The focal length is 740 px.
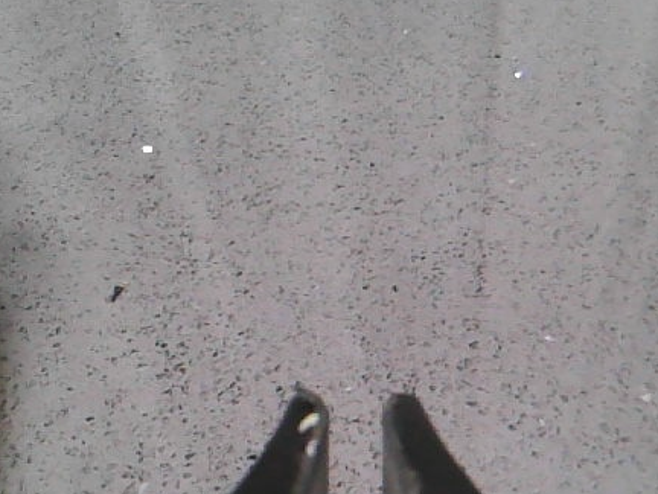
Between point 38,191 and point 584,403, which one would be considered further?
point 38,191

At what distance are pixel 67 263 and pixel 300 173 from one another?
108 mm

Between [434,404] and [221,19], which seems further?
[221,19]

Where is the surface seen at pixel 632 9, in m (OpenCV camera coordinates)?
(0.177, -0.138, 0.431)

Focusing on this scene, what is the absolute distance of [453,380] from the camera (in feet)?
0.836

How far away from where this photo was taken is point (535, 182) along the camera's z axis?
32.7 cm

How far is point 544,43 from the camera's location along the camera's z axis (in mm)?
411

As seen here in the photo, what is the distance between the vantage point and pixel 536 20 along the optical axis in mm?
430

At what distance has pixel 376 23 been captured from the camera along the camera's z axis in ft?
1.458

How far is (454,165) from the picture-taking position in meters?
0.340

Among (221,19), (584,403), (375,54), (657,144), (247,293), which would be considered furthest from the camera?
(221,19)

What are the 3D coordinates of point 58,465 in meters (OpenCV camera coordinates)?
(-0.087, 0.070, 0.245)

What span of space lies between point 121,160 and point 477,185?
170mm

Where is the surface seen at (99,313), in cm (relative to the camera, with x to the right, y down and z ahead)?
(-8.8, 2.5, 29.2)

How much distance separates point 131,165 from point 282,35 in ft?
0.446

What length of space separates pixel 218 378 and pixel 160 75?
217 millimetres

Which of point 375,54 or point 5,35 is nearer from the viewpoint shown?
point 375,54

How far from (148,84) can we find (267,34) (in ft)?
0.260

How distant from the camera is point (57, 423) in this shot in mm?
257

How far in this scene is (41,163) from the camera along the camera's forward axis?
1.206 ft

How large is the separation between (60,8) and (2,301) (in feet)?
0.859

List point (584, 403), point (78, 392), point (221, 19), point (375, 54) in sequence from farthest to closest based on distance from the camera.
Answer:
1. point (221, 19)
2. point (375, 54)
3. point (78, 392)
4. point (584, 403)

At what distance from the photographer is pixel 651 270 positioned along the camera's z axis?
28.3 centimetres
